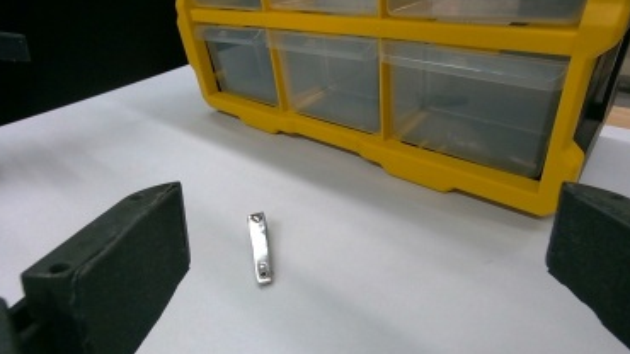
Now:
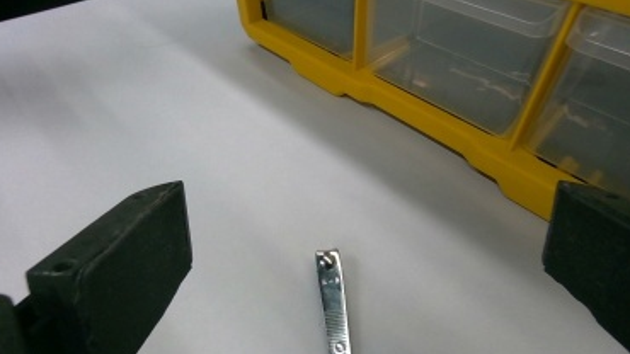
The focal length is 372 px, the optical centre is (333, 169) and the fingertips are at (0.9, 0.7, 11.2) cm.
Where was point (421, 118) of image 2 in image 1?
[327, 134]
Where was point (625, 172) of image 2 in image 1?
[462, 143]
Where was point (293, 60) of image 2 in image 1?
[241, 115]
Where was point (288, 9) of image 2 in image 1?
[236, 82]
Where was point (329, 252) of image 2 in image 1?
[258, 215]
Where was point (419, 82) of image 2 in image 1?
[326, 111]
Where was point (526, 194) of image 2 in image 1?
[402, 169]
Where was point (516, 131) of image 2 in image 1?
[382, 126]
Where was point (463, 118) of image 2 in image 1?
[355, 127]
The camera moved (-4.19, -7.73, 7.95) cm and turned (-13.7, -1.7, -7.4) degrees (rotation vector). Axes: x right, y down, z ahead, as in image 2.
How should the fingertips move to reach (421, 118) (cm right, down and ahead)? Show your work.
Match in image 1: (327, 134)
Lens distortion: small
With the camera's turn undone = (327, 134) rotated by (13.7, 1.7, 7.4) degrees = (349, 41)
Disparity in y = 41 - 118 = -77 px
Pixels from centre = 41 - 169 = -128 px
Depth = (focal length · move down - pixels from centre · move ahead) / disparity = (372 · (-7.73) - (-128) · 7.95) / (-77) = (-2875.56 - (-1017.6)) / (-77) = -1857.96 / (-77) = 24.1 cm
Right of the camera = (x - centre x) · depth / focal length = (421 - 333) · 24.1 / 372 = 5.7 cm
Down from the camera = (y - centre y) · depth / focal length = (118 - 169) · 24.1 / 372 = -3.3 cm
From the fingertips = (right, down, depth) - fingertips = (5.7, -3.3, 24.1) - (0.9, 0.7, 11.2) = (4.8, -4.0, 12.9) cm
Between the fingers? no
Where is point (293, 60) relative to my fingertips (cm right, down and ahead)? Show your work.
Match in image 1: (241, 115)
Lens distortion: small
With the camera's turn undone = (241, 115) rotated by (13.7, 1.7, 7.4) degrees = (261, 8)
Disparity in y = 8 - 60 = -52 px
Pixels from centre = 8 - 169 = -161 px
Depth = (focal length · move down - pixels from centre · move ahead) / disparity = (372 · (-7.73) - (-161) · 7.95) / (-52) = (-2875.56 - (-1279.95)) / (-52) = -1595.61 / (-52) = 30.7 cm
Right of the camera = (x - centre x) · depth / focal length = (293 - 333) · 30.7 / 372 = -3.3 cm
Down from the camera = (y - centre y) · depth / focal length = (60 - 169) · 30.7 / 372 = -9.0 cm
From the fingertips = (right, down, depth) - fingertips = (-3.3, -9.0, 30.7) - (0.9, 0.7, 11.2) = (-4.2, -9.7, 19.5) cm
Between the fingers? no
